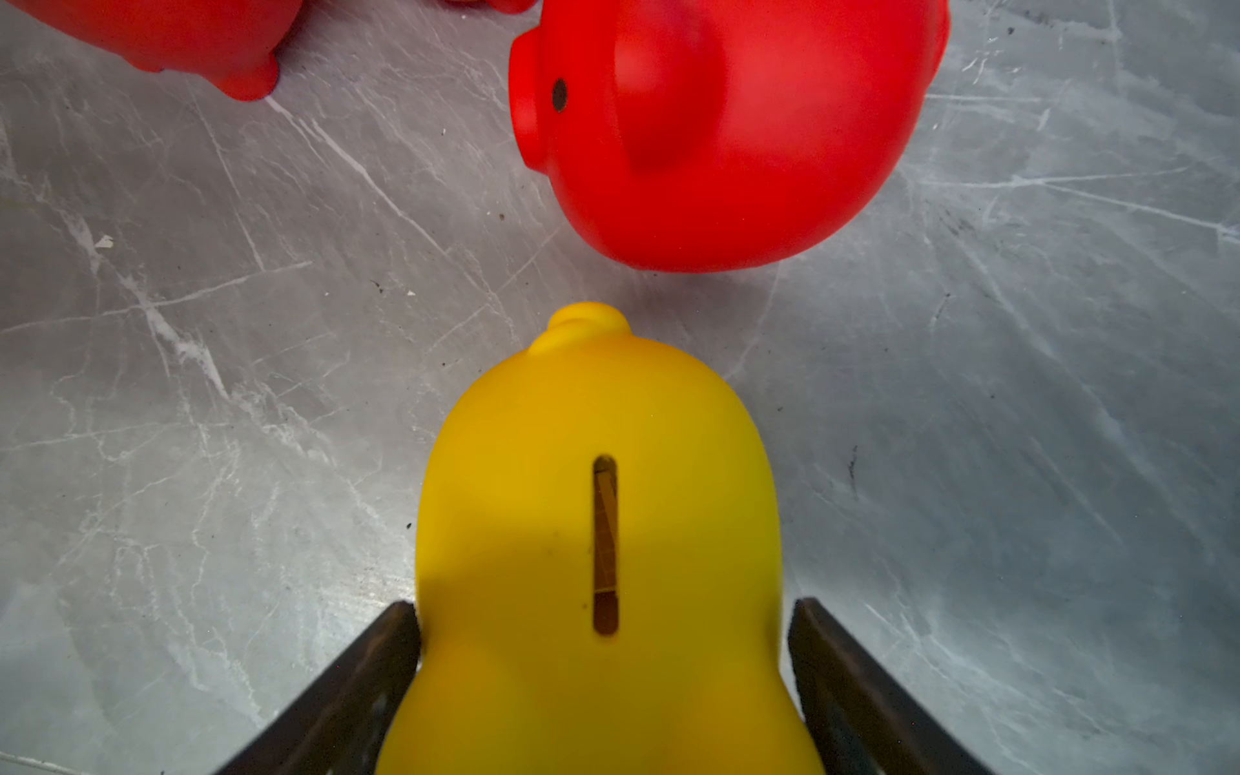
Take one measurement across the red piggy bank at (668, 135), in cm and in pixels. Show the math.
Real span ≈ 10.9 cm
Endpoints: (516, 135), (910, 135)
Span in the image = 910 - 516 = 394 px
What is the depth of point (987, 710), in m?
0.17
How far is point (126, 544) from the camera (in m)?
0.18
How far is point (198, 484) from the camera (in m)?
0.18
